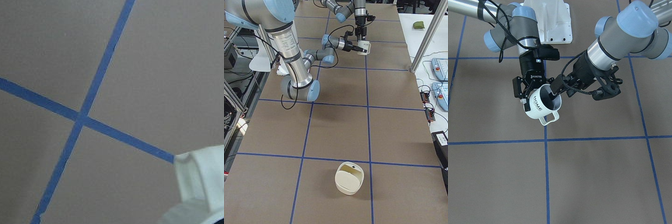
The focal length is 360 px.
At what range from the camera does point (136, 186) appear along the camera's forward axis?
413 mm

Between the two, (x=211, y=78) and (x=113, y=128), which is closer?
(x=113, y=128)

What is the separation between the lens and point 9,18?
1.049 feet

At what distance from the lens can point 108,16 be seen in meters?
0.367

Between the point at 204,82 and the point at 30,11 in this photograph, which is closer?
the point at 30,11

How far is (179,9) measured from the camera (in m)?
0.410

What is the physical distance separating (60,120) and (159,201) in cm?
16.5

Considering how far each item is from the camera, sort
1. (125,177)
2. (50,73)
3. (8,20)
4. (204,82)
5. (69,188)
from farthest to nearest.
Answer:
(204,82) > (125,177) > (69,188) > (50,73) > (8,20)

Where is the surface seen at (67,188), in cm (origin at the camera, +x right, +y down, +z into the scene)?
(-4.5, 7.8, 37.1)

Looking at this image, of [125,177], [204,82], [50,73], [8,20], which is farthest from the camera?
[204,82]

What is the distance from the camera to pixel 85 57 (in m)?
0.360

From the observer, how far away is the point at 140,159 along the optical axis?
1.348ft

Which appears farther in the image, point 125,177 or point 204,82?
point 204,82

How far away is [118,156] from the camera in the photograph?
0.396 meters

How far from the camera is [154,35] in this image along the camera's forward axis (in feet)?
1.305

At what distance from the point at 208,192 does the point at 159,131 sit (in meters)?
0.253

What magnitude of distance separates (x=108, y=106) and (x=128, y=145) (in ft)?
0.172

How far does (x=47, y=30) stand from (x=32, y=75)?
0.146 ft

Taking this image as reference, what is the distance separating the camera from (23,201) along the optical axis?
1.147 ft

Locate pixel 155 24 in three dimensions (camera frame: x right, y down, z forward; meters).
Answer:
(0.048, -0.096, 0.396)

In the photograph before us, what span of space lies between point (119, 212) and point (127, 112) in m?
0.112

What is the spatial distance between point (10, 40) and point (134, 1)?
13.8 centimetres

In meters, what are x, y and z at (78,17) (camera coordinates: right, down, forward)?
(-0.033, -0.092, 0.351)
